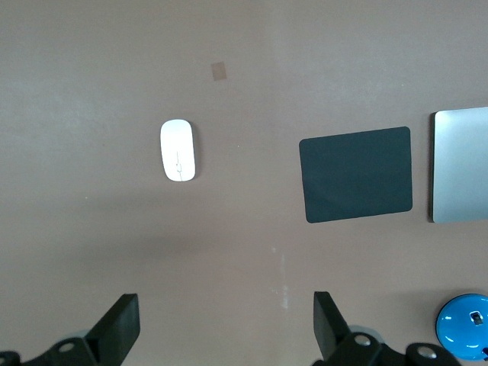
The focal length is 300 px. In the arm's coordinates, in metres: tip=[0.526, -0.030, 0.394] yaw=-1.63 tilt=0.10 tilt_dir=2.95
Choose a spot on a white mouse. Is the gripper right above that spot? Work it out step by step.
White mouse: at (177, 136)
Going straight down, the gripper lands at: (243, 179)
Gap right in the picture ≈ -0.119 m
Gap up in the picture ≈ 0.082 m
Picture right, in the arm's axes = (cos(yaw), sin(yaw)) = (cos(-1.63), sin(-1.63)) = (-0.059, -0.998)
Picture up, in the arm's axes = (-sin(yaw), cos(yaw)) = (0.998, -0.059)
Move = gap right * picture right + gap up * picture up = -0.119 * (-0.059, -0.998) + 0.082 * (0.998, -0.059) = (0.089, 0.114) m
New position = tip + move = (0.526, -0.030) + (0.089, 0.114) = (0.615, 0.084) m
Length of the move = sqrt(0.089^2 + 0.114^2) = 0.145 m
Lined up (within 0.02 m)? 0.145 >= 0.02, so no
